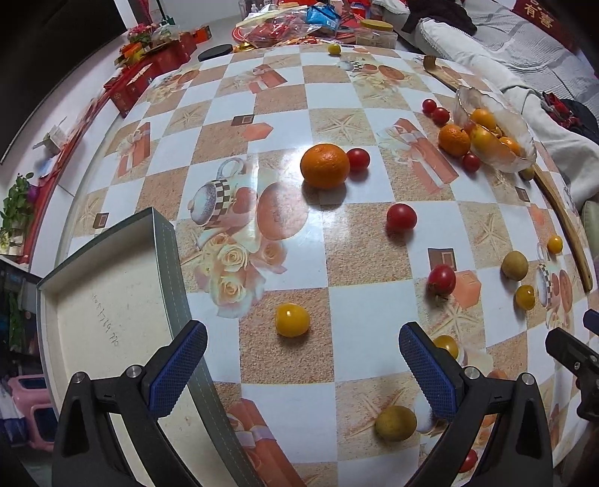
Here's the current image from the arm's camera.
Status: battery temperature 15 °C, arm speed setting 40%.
Judge whether the table @ (367,339) lies more than 2 inches away from the camera. Yes or no?
Yes.

What's the z-distance of the small yellow tomato @ (292,319) from the camera, in inches? Round it. Leave out the unit.
5

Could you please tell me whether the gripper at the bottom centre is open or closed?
It is open.

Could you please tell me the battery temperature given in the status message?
The battery temperature is 15 °C.

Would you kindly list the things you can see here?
I can see an orange, red and yellow tomatoes, brownish round fruits, a clear bowl of fruit, an open box, a wooden stick and a table.

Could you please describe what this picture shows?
A robot's gripper fingers reach over a table with a checkered, patterned cover, where small round fruits and tomatoes are scattered near an open box and a clear bowl of fruit.

